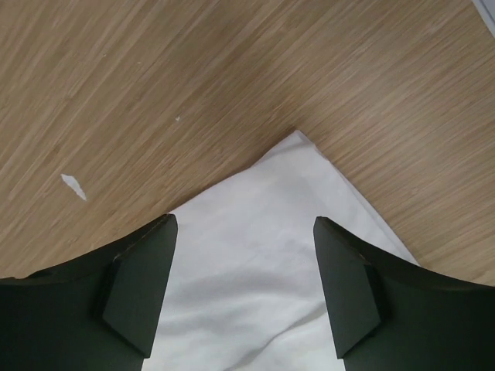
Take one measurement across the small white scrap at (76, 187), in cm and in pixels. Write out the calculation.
Physical size ≈ 2.7 cm
Opposite edges: (63, 174), (86, 196)
Size in pixels = √((86 - 63)² + (196 - 174)²) = 32 px
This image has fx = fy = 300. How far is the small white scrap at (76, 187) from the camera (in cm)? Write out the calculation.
Depth = focal length · physical size / size in pixels = 300 · 2.7 / 32 = 25.3 cm
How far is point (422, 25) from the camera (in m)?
0.184
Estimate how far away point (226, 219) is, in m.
0.249
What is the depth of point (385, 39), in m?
0.189
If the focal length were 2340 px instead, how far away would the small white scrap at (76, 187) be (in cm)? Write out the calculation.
Depth = focal length · physical size / size in pixels = 2340 · 2.7 / 32 = 197.4 cm
